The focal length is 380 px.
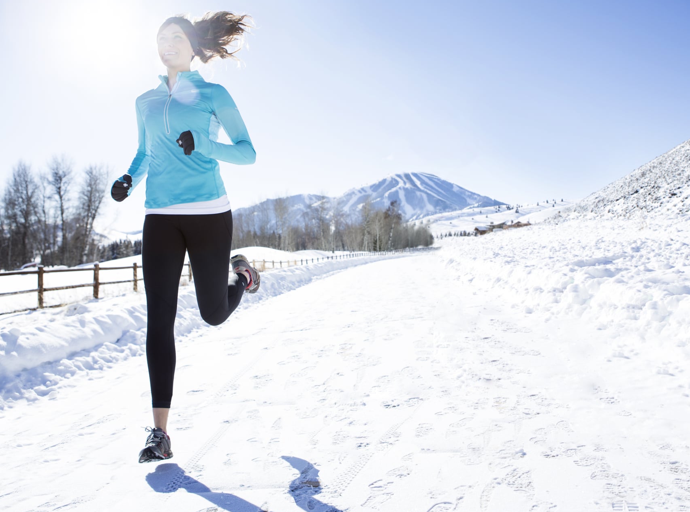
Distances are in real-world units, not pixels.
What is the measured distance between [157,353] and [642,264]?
8.17 metres

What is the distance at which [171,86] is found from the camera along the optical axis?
241 centimetres

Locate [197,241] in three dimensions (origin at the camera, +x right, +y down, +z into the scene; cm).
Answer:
(-87, -9, 231)

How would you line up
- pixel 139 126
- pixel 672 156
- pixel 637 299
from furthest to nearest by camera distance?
1. pixel 672 156
2. pixel 637 299
3. pixel 139 126

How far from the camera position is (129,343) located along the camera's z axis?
18.4 ft

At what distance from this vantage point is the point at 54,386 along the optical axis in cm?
398

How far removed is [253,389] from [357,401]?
3.19 feet

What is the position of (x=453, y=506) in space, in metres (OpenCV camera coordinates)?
(0.46, 1.06, 1.63)

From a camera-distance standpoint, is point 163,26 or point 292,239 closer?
point 163,26

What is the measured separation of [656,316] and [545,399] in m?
2.40

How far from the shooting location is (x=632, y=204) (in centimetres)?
3108

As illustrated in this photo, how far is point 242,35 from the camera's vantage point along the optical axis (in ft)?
9.49

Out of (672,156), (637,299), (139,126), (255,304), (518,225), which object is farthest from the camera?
(518,225)

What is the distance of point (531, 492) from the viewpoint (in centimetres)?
170

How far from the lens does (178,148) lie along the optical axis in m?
2.31

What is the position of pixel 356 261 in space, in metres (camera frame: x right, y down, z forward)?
(1.13, 0.46, 35.67)

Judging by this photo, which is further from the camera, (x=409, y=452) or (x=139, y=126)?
(x=139, y=126)

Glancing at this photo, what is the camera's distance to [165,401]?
2243 millimetres

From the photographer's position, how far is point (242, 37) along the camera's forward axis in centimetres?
289

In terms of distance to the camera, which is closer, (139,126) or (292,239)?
(139,126)

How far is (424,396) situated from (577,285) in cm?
417

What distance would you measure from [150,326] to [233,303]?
527 millimetres

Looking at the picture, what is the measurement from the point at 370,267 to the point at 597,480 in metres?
22.8
